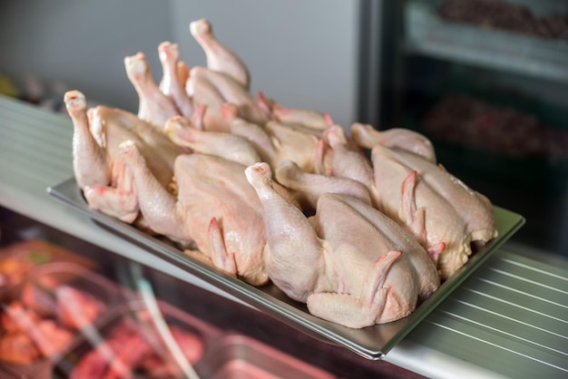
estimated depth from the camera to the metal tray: 1.53 m
